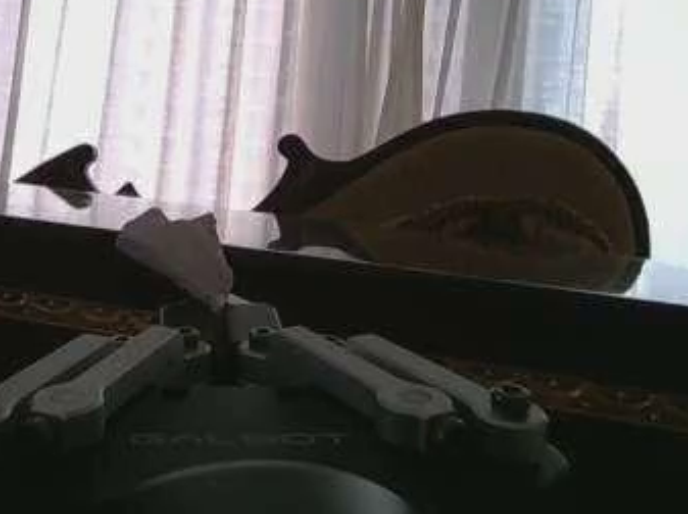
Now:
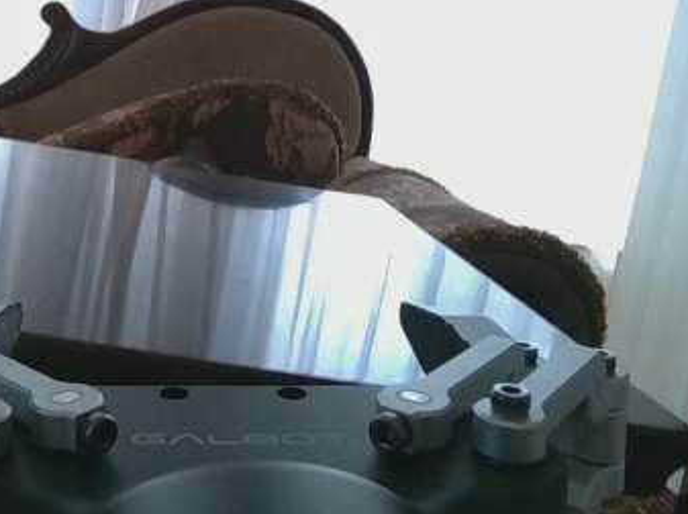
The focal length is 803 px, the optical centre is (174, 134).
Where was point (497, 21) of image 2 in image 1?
out of view
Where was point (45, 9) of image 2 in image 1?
[282, 142]
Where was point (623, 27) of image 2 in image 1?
out of view
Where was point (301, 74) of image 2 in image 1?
[556, 191]
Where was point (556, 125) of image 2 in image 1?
out of view
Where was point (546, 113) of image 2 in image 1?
out of view
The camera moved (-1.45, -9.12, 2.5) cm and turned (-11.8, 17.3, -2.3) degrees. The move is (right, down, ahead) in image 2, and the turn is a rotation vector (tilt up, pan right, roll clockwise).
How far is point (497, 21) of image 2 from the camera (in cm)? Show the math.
Match in image 1: out of view, so can't triangulate
Depth ≈ 253.2 cm
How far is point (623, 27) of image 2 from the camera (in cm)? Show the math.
Match in image 1: out of view, so can't triangulate
Depth ≈ 256.2 cm
